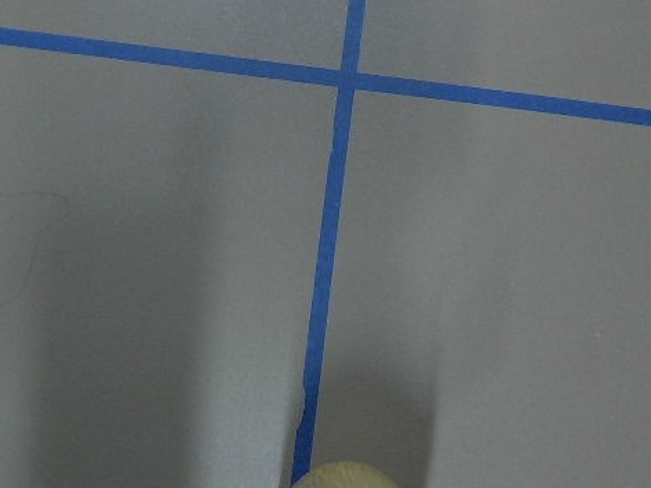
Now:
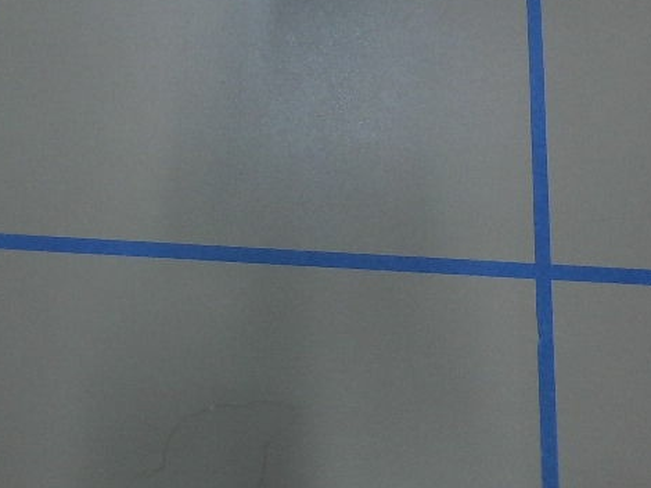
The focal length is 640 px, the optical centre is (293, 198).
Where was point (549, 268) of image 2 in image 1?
[354, 76]
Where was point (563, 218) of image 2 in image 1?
[377, 24]
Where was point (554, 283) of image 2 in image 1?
[357, 93]
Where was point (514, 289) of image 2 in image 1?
[311, 95]
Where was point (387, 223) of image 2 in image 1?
[187, 16]
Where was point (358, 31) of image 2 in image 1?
out of view
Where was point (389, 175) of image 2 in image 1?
out of view
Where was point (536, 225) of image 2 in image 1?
[348, 30]
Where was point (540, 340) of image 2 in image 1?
[334, 149]
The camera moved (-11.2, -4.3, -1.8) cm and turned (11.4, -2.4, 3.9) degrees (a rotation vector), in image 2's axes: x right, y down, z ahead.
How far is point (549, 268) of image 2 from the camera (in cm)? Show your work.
Match in image 1: (354, 76)
Lens distortion: small
Corrected for the turn = (354, 76) rotated by (-11.4, 2.4, -3.9) degrees = (376, 200)
Shift in x = 376 - 549 = -173 px
Pixels from centre = 376 - 293 = 83 px
Depth = (focal length * move right - pixels from centre * move ahead) / shift = (640 * (-11.2) - 83 * (-1.8)) / (-173) = (-7168 - (-149.4)) / (-173) = -7018.6 / (-173) = 40.6 cm
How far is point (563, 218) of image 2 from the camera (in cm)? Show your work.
Match in image 1: (377, 24)
Lens distortion: small
Corrected for the turn = (377, 24) rotated by (-11.4, 2.4, -3.9) degrees = (394, 149)
Shift in x = 394 - 563 = -169 px
Pixels from centre = 394 - 293 = 101 px
Depth = (focal length * move right - pixels from centre * move ahead) / shift = (640 * (-11.2) - 101 * (-1.8)) / (-169) = (-7168 - (-181.8)) / (-169) = -6986.2 / (-169) = 41.3 cm
